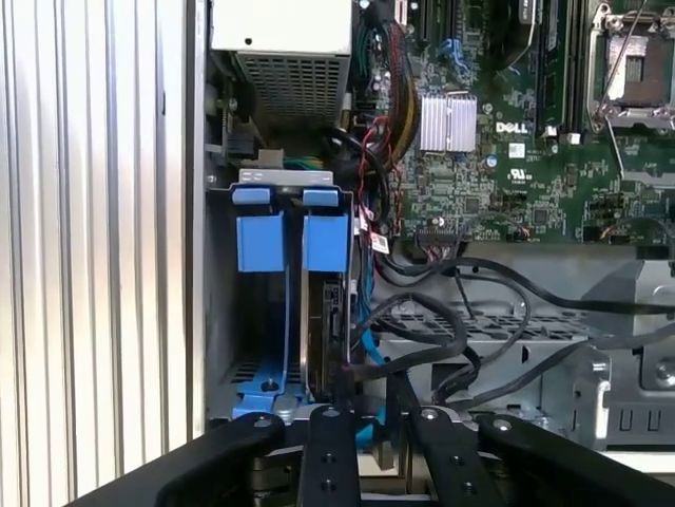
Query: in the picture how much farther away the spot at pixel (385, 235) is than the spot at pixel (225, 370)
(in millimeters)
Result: ~94 mm
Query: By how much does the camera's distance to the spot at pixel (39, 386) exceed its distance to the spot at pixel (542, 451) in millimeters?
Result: ~254 mm
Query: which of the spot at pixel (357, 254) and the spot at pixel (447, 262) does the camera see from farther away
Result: the spot at pixel (447, 262)
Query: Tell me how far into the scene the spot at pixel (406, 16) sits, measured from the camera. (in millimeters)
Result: ~320 mm
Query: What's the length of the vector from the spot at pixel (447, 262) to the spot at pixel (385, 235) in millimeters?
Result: ~54 mm
